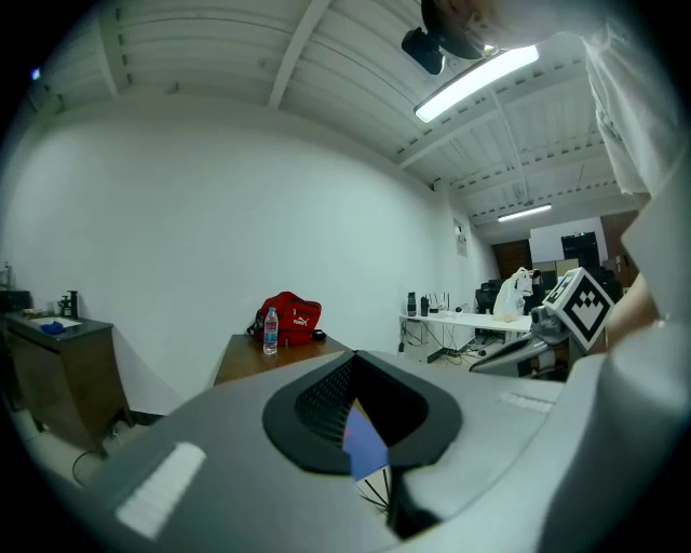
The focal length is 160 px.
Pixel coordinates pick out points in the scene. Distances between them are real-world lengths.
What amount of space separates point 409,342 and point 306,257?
1.388 metres

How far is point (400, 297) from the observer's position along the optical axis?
5.547 feet

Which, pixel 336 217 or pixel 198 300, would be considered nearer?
pixel 198 300

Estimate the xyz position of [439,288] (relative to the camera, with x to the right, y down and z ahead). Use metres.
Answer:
(1.316, 0.203, 2.198)

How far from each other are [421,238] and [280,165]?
1.809 meters

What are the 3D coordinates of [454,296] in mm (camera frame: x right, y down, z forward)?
(1514, 312, 2125)

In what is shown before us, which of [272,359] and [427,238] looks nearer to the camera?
[272,359]

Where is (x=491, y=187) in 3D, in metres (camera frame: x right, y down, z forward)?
(2.439, -1.508, 2.068)

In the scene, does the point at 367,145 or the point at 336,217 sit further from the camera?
the point at 367,145

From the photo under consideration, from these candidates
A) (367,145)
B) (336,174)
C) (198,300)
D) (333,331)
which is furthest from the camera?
(367,145)

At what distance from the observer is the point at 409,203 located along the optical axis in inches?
77.14

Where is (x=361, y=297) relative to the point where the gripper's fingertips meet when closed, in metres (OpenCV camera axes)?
(0.093, 0.144, 1.304)

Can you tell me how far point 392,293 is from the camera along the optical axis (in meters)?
1.635

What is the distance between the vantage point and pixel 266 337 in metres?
0.686

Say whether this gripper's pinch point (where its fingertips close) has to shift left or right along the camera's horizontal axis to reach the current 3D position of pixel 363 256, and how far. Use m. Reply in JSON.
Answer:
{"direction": "right", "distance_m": 0.116}

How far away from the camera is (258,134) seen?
99.4 centimetres

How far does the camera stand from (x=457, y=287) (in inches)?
82.76

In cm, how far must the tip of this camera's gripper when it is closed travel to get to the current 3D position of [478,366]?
19.0

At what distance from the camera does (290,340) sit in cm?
79.6

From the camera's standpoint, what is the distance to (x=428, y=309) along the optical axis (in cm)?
155.1

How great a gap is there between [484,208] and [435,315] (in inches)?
136.82

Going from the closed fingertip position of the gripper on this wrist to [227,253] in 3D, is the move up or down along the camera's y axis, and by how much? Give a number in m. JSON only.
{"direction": "up", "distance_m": 0.192}

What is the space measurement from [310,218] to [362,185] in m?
0.720

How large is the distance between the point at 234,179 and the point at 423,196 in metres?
2.379

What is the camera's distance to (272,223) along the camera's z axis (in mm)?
1057

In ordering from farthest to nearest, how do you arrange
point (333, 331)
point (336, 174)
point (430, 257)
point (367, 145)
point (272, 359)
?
point (430, 257) → point (367, 145) → point (336, 174) → point (333, 331) → point (272, 359)

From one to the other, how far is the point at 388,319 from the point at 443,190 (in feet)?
7.511
